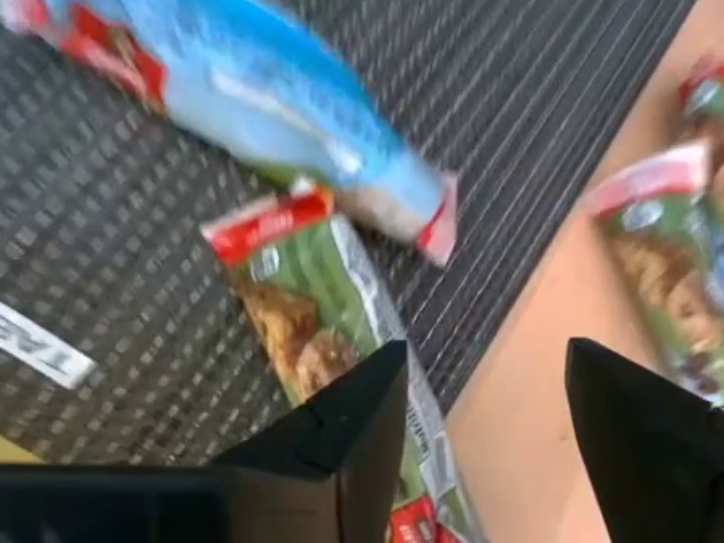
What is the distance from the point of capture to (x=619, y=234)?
18.2 cm

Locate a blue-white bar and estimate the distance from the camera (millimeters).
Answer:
[250, 105], 151 millimeters

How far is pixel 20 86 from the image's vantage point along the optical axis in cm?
15.9

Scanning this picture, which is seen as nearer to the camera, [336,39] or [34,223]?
[34,223]

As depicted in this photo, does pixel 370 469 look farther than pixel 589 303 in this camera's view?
No

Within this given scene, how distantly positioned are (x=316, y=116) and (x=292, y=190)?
23mm

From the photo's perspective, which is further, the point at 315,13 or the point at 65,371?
the point at 315,13

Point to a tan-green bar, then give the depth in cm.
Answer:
(326, 323), 15.5 cm

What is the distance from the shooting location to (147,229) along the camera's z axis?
0.529 ft

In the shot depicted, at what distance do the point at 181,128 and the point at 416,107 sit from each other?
7.8 centimetres

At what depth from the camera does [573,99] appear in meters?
0.199

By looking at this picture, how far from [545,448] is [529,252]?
0.071 metres

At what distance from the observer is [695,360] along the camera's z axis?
0.577 ft

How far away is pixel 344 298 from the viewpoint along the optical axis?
0.155 meters

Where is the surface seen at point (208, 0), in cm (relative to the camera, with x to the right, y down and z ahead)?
(-4.1, -7.4, 14.7)

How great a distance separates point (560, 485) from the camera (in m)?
0.180

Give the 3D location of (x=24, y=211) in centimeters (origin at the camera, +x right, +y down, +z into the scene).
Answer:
(-9.2, -1.6, 15.5)

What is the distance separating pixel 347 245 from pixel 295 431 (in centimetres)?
9.1

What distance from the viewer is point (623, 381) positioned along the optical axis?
78mm
